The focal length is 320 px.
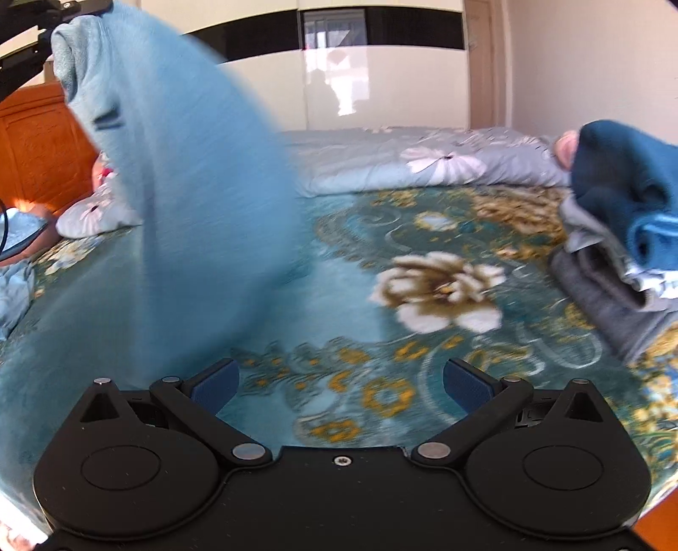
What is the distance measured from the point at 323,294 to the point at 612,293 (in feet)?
1.028

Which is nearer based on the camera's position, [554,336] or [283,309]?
[554,336]

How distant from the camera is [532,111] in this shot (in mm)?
2391

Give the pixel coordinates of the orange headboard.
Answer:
(38, 152)

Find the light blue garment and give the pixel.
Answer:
[182, 177]

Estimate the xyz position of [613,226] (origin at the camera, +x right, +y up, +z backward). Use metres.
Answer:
(0.251, 0.053, -0.213)

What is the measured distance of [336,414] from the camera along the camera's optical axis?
22.2 cm

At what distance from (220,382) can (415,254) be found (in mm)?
351

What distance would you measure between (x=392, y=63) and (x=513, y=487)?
2.065 m

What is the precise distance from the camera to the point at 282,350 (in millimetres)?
283

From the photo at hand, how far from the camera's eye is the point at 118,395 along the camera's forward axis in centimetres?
6.7

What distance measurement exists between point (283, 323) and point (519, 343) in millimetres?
232

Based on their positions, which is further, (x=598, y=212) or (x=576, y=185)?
(x=576, y=185)

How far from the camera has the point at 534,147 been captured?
0.686 meters

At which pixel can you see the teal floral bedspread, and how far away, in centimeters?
(424,322), 29.7 centimeters

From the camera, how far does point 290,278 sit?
39.3 centimetres

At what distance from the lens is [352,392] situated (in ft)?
0.780

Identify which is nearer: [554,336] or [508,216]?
[554,336]

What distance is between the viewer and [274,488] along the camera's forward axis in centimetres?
4.6

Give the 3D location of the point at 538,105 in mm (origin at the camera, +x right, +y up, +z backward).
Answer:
(1854, 1705, -2257)
